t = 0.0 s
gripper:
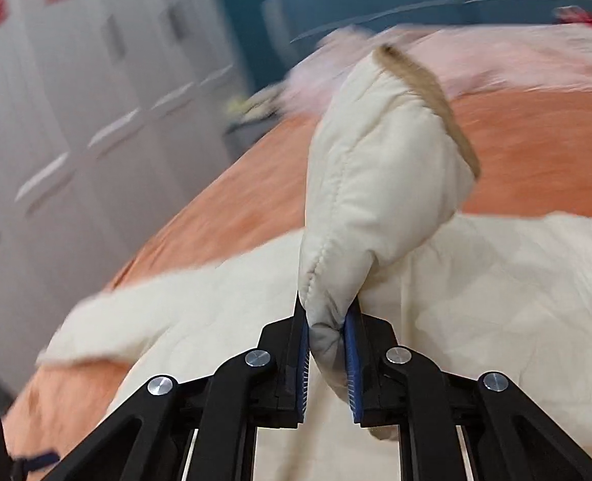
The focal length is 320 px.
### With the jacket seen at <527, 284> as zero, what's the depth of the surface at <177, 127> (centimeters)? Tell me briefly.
About 121.8 centimetres.

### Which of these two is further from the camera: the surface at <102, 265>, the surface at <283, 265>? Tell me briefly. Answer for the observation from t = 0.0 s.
Looks like the surface at <102, 265>.

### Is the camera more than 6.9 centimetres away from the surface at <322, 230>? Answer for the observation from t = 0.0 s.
Yes

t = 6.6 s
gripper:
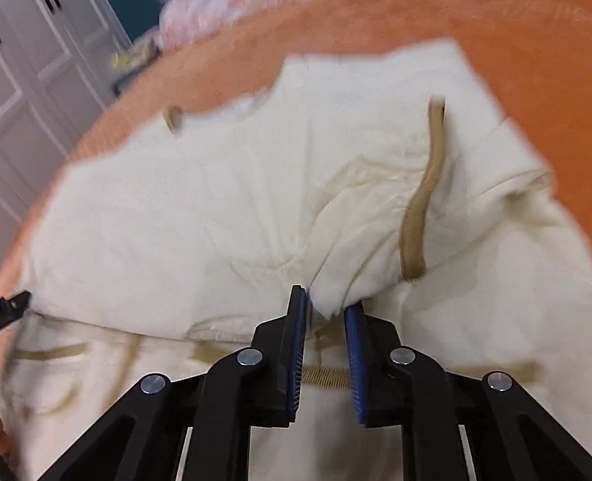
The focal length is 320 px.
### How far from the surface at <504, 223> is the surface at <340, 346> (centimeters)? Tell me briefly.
My estimate is 9.4 centimetres.

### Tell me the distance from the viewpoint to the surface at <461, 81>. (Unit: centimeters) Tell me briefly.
Approximately 17.7 centimetres.

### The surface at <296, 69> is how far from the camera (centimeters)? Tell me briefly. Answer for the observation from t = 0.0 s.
The depth is 123.8 centimetres.

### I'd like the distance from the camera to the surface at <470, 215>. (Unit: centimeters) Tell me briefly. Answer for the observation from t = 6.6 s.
Close to 12.3 centimetres.

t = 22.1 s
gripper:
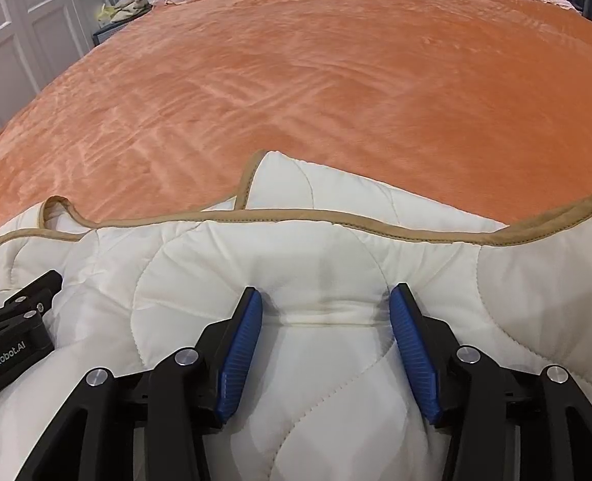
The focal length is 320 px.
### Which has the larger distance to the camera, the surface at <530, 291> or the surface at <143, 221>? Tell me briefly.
the surface at <143, 221>

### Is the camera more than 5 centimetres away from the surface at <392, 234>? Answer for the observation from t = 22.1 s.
Yes

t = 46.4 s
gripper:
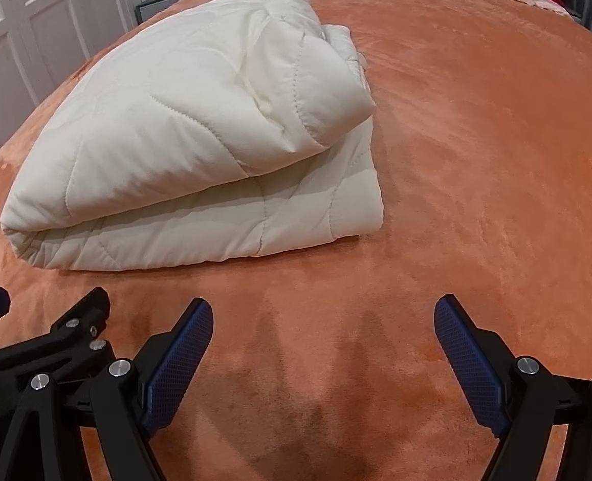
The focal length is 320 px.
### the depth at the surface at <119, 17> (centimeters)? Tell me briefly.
Maybe 122.4 centimetres.

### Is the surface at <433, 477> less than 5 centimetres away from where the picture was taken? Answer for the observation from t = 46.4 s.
No

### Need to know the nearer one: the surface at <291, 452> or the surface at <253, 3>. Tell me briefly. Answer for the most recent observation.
The surface at <291, 452> is closer to the camera.

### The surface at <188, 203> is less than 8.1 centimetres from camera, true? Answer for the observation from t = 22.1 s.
No

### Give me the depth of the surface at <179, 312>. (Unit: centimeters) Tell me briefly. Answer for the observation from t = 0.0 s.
That's 38.5 centimetres.

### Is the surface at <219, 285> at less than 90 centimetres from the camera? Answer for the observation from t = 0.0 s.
Yes

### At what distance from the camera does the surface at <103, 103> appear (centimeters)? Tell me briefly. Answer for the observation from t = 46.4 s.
Looks like 13.9 centimetres.

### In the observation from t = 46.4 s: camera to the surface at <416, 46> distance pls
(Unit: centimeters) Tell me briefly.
Maybe 38.1 centimetres.

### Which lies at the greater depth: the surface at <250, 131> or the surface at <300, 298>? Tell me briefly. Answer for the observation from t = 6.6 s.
The surface at <250, 131>.

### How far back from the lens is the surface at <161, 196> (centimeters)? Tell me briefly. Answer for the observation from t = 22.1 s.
About 19.7 centimetres from the camera.

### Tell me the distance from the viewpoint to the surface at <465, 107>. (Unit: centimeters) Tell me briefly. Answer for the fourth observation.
Roughly 27.3 centimetres from the viewpoint.

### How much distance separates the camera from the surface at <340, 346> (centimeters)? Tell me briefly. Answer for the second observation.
I'd say 13.7 centimetres.

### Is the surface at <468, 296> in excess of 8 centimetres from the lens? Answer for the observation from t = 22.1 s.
Yes

